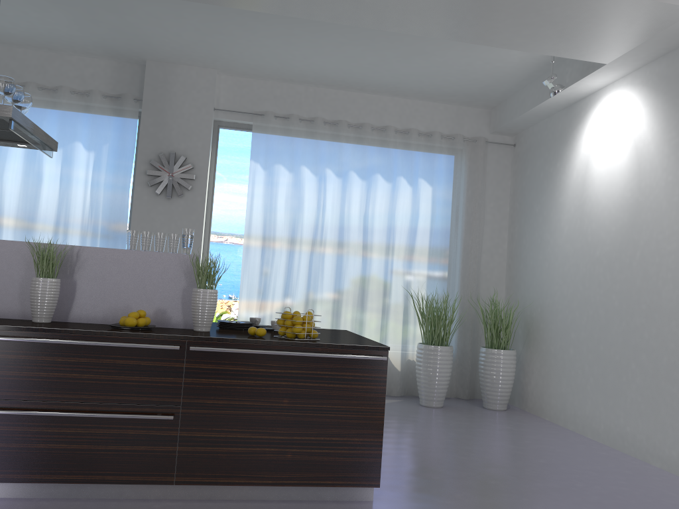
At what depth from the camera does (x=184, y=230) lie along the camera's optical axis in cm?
357

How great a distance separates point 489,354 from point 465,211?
1.76 metres

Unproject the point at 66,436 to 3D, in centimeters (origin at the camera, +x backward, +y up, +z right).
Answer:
(-293, -91, -136)

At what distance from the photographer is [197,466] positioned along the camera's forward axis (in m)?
3.04

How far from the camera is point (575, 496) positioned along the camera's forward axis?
3583mm

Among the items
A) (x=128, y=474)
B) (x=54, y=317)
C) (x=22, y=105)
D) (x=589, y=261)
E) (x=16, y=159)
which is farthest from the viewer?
(x=16, y=159)

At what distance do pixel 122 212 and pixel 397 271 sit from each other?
3.11 m

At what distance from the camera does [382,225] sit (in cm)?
679

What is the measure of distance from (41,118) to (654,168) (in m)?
5.93

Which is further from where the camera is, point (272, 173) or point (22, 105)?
point (272, 173)

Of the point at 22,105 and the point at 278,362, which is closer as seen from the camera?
the point at 278,362

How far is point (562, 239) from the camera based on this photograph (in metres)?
5.94

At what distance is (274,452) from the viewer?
3.11 metres

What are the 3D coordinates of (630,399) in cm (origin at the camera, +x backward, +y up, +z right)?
(-476, -118, 235)

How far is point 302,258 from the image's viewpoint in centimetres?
664

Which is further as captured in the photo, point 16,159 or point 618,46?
point 16,159

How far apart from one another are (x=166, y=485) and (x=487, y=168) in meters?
5.40

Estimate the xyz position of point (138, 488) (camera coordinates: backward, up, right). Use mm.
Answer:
(-3037, -1207, -1036)

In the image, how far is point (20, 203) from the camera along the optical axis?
6103 mm

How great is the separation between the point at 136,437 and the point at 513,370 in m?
4.40

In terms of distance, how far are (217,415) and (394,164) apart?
4.42 metres

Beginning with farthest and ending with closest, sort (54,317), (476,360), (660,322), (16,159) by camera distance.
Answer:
(476,360), (16,159), (660,322), (54,317)

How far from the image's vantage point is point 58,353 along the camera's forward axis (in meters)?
2.95
